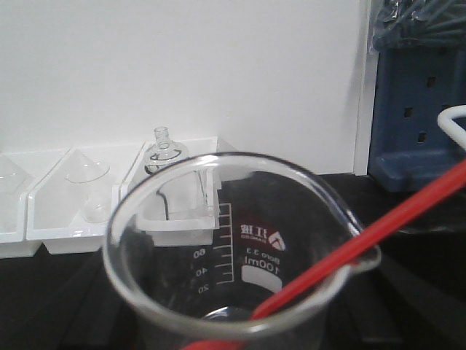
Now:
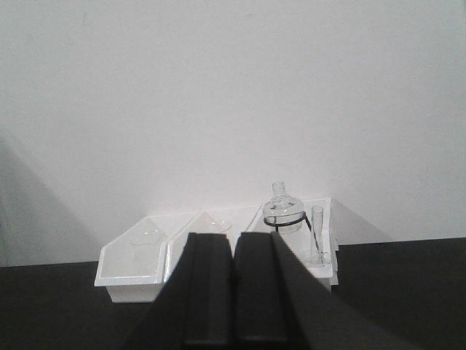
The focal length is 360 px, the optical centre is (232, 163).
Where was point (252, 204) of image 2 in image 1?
[133, 142]
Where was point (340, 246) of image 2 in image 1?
[223, 183]
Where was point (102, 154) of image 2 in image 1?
out of view
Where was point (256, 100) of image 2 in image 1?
[135, 21]
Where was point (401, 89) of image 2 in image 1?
[293, 26]
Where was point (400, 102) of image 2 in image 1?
[291, 41]
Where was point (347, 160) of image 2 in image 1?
[235, 99]
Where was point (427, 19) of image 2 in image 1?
out of view
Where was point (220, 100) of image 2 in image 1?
[89, 17]
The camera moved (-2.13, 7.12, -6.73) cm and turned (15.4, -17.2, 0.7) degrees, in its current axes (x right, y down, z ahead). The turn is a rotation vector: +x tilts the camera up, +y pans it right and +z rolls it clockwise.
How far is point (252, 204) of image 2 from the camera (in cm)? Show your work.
In image 1: (133, 142)
Lens distortion: small
Corrected for the turn = (133, 142) rotated by (-15.4, 17.2, -0.7) degrees = (244, 240)
Disparity in y = 240 - 204 = 36 px
Pixels from centre = 240 - 163 = 77 px
Depth = (focal length * move down - pixels from centre * move ahead) / disparity = (360 * 7.12 - 77 * (-6.73)) / 36 = (2563.2 - (-518.21)) / 36 = 3081.41 / 36 = 85.6 cm
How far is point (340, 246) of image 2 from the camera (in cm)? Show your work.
In image 1: (223, 183)
Lens distortion: small
Corrected for the turn = (223, 183) rotated by (-15.4, 17.2, -0.7) degrees = (338, 287)
Disparity in y = 287 - 246 = 41 px
Pixels from centre = 287 - 163 = 124 px
Depth = (focal length * move down - pixels from centre * move ahead) / disparity = (360 * 7.12 - 124 * (-6.73)) / 41 = (2563.2 - (-834.52)) / 41 = 3397.72 / 41 = 82.9 cm
